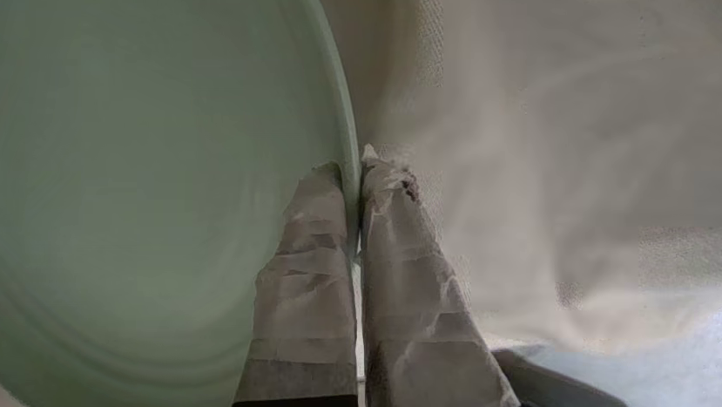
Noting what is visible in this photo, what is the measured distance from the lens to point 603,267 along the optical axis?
0.153 m

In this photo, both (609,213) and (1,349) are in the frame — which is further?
(1,349)

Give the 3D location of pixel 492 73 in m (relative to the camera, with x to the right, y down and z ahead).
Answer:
(0.029, -0.029, 0.129)

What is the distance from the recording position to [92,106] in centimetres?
18.0

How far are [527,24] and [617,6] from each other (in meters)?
0.017

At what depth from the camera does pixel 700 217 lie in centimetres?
14.1

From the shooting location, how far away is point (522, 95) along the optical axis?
0.428ft

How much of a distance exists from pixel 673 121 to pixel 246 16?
106mm

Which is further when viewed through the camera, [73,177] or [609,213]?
[73,177]

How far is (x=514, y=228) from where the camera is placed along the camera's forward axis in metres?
0.144

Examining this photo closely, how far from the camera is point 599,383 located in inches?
25.17

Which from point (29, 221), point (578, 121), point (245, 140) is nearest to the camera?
point (578, 121)

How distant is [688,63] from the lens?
12.0 centimetres

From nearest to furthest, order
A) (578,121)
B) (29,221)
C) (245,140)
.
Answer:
1. (578,121)
2. (245,140)
3. (29,221)

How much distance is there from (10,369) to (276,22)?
6.22 inches

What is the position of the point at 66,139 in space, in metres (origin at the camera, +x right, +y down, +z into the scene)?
(-0.104, -0.022, 0.187)

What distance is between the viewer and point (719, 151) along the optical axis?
130mm

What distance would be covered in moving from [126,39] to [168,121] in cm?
2.8

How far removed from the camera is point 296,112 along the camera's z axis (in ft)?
0.500

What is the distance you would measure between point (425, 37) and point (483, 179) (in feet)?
0.121

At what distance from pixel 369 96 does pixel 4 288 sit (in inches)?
6.36

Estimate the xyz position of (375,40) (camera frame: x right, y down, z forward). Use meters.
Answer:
(0.003, -0.038, 0.131)

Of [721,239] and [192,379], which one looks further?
[192,379]
